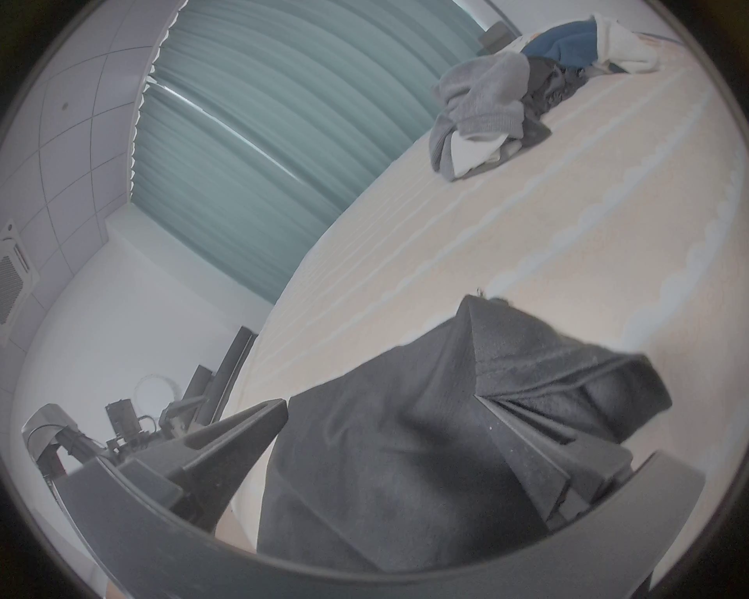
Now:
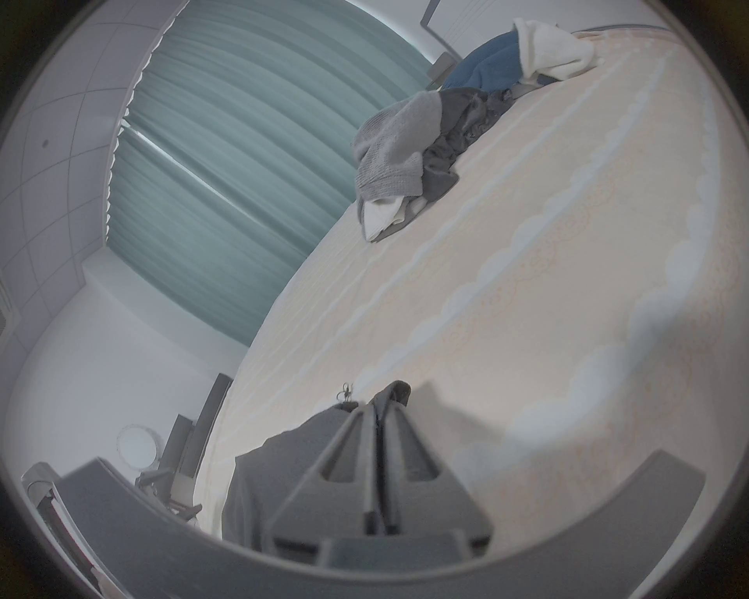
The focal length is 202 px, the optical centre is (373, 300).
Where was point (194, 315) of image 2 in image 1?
[220, 269]
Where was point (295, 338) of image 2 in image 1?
[357, 274]
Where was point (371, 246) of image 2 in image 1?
[454, 184]
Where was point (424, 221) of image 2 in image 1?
[524, 161]
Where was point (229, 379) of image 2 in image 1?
[252, 332]
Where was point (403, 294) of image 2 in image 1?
[526, 212]
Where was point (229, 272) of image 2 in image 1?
[259, 226]
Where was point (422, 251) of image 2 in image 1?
[535, 182]
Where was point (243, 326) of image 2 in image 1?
[268, 282]
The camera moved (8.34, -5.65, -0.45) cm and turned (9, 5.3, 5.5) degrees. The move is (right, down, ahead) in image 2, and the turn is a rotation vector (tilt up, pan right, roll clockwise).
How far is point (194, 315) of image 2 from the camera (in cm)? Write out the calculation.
In image 1: (220, 269)
Lens distortion: too large to triangulate
Depth ≈ 199.0 cm
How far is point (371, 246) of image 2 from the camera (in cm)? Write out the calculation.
In image 1: (454, 184)
Lens distortion: too large to triangulate
Depth ≈ 30.6 cm
